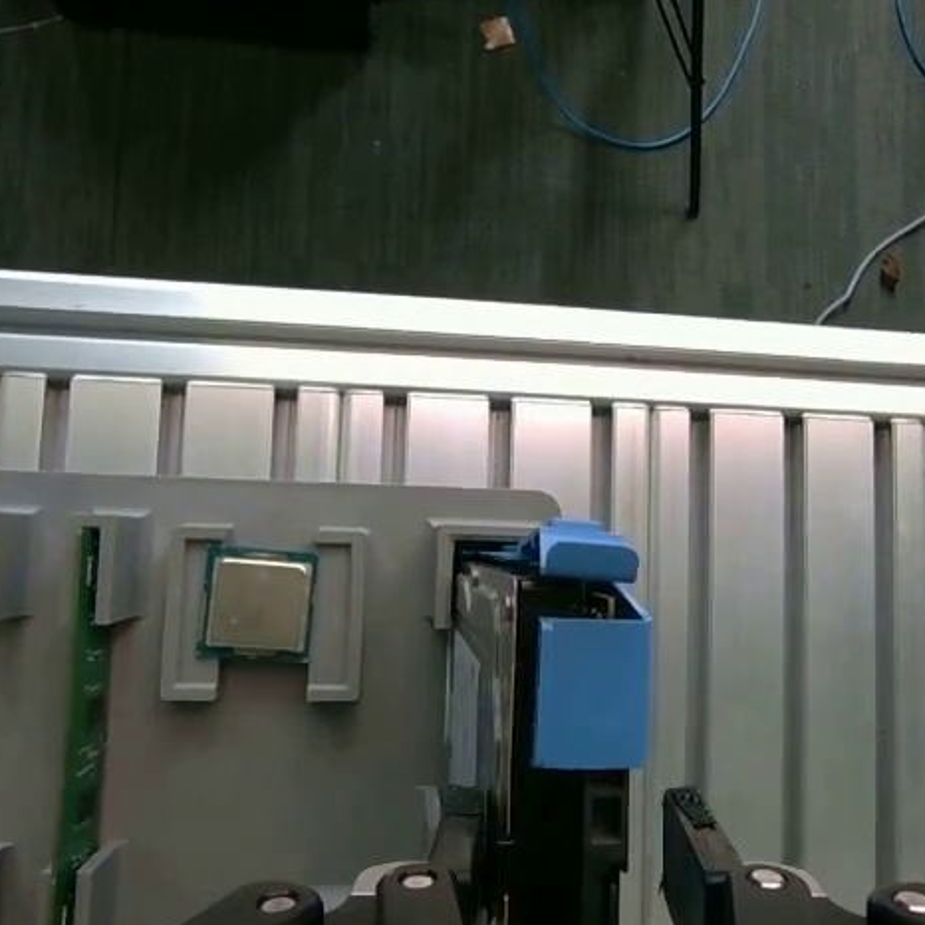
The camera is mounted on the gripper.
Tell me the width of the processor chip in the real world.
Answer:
3.5 cm
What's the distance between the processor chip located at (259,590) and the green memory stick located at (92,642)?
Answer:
5.4 cm
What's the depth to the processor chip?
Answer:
26.2 cm
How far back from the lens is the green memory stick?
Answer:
25.0 cm
